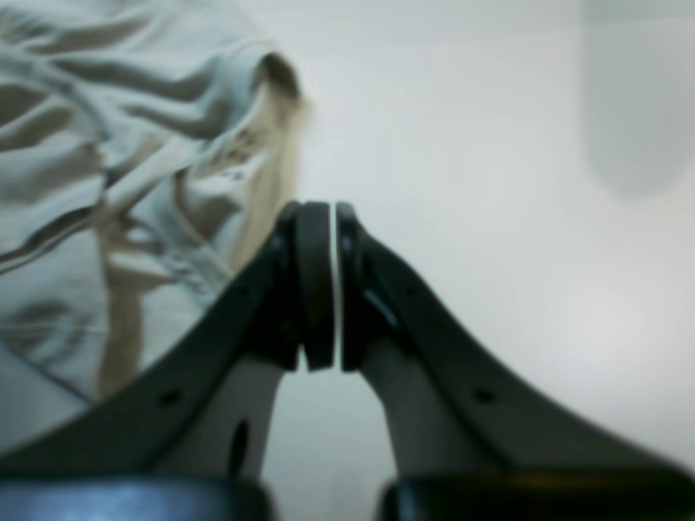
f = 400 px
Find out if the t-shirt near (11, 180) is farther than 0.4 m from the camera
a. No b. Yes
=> a
